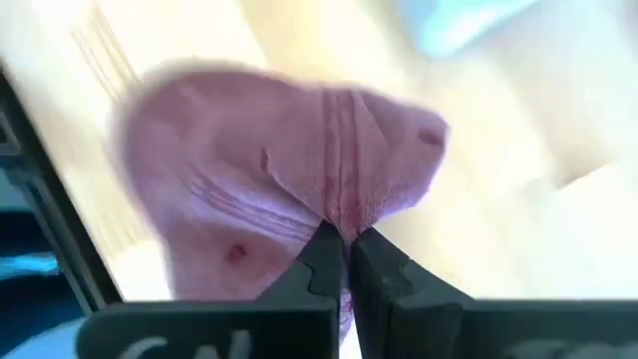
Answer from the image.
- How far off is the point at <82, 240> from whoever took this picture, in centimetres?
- Approximately 27.6cm
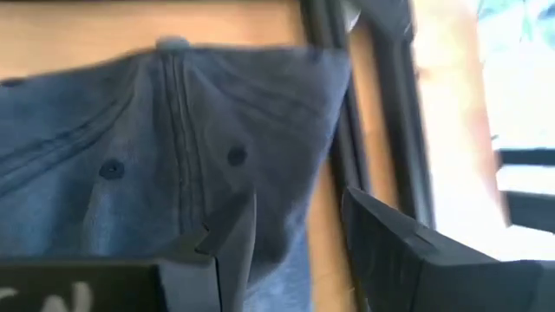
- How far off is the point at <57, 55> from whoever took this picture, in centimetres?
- Approximately 15.8cm
